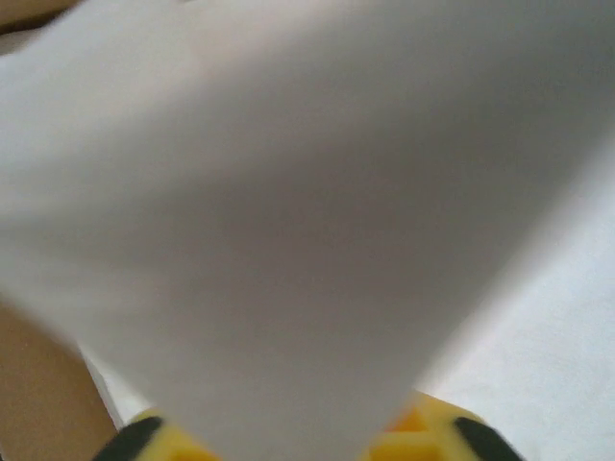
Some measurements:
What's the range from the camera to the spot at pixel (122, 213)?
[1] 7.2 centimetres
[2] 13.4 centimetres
2
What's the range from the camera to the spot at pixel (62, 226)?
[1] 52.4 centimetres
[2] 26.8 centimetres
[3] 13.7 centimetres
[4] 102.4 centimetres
3
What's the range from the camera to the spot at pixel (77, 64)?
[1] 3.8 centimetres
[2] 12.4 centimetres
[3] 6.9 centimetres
2
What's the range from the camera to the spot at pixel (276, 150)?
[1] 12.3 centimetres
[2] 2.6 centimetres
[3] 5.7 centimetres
1
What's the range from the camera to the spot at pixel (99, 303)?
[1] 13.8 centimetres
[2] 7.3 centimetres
1
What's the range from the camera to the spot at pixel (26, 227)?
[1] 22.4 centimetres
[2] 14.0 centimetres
2
